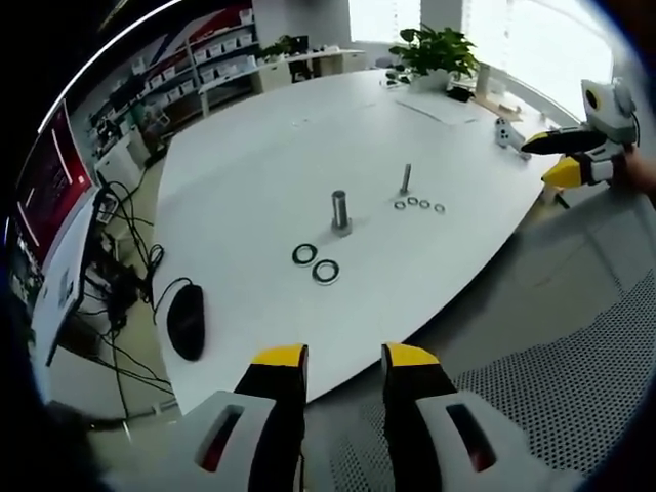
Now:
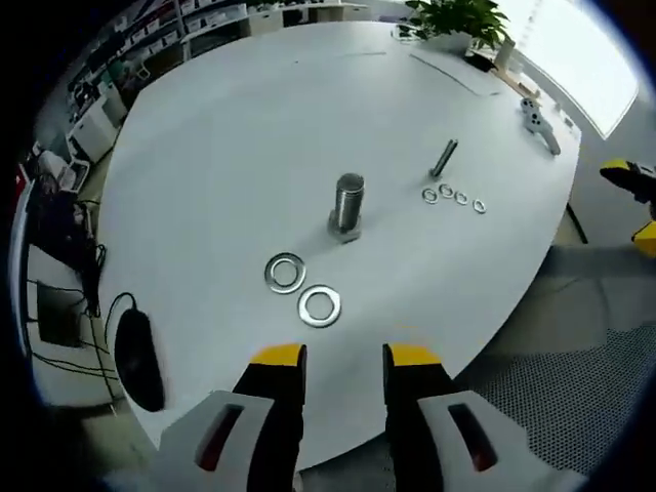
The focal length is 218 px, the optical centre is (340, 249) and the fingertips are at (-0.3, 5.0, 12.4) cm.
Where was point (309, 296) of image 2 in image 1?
[320, 267]
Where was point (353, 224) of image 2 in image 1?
[345, 223]
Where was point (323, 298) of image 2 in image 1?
[329, 267]
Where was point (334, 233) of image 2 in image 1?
[335, 230]
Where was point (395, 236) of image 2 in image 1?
[375, 230]
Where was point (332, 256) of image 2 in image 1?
[335, 245]
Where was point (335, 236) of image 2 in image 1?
[336, 232]
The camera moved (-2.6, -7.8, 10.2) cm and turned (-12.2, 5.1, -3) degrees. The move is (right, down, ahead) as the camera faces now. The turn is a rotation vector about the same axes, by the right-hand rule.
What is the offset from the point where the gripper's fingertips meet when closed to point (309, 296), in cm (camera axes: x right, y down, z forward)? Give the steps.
In image 1: (320, 267)
Lens distortion: small
With the camera's turn undone = (320, 267) rotated by (12.2, -5.1, 3) degrees = (300, 219)
Parallax in y = 219 - 296 = -77 px
Pixels from centre = 219 - 249 = -30 px
Depth = (focal length · move down - pixels from centre · move ahead) / parallax = (218 · (-7.8) - (-30) · 10.2) / (-77) = (-1700.4 - (-306)) / (-77) = -1394.4 / (-77) = 18.1 cm
Right of the camera ≈ -2.7 cm
Down from the camera ≈ 4.0 cm
Offset = (right, down, depth) - fingertips = (-2.7, 4.0, 18.1) - (-0.3, 5.0, 12.4) = (-2.4, -1.0, 5.7) cm
Would the fingertips close on that exact spot? no
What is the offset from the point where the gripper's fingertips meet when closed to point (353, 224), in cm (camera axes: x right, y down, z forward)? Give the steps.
In image 1: (345, 223)
Lens distortion: small
With the camera's turn undone = (345, 223) rotated by (12.2, -5.1, 3) degrees = (328, 174)
Parallax in y = 174 - 224 = -50 px
Pixels from centre = 174 - 249 = -75 px
Depth = (focal length · move down - pixels from centre · move ahead) / parallax = (218 · (-7.8) - (-75) · 10.2) / (-50) = (-1700.4 - (-765)) / (-50) = -935.4 / (-50) = 18.7 cm
Right of the camera = (x - centre x) · depth / focal length = (353 - 340) · 18.7 / 218 = 1.1 cm
Down from the camera = (y - centre y) · depth / focal length = (224 - 249) · 18.7 / 218 = -2.1 cm
Offset = (right, down, depth) - fingertips = (1.1, -2.1, 18.7) - (-0.3, 5.0, 12.4) = (1.4, -7.1, 6.3) cm
Would the fingertips close on that exact spot? no
